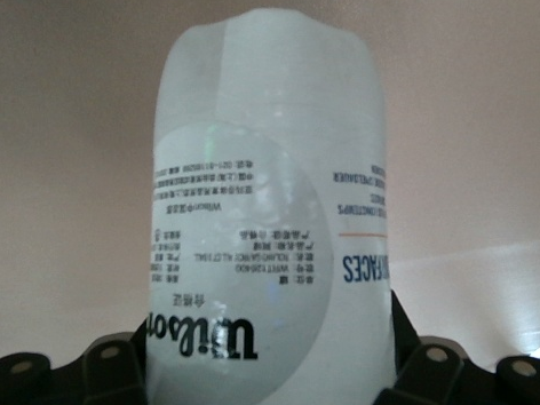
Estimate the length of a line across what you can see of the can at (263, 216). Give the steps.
True size ≈ 6.2 cm
Edge pixels: (152, 216), (386, 216)
Size in pixels = 386 - 152 = 234 px
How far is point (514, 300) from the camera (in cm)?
63.6
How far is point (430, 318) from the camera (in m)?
0.65
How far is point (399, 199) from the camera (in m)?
0.36
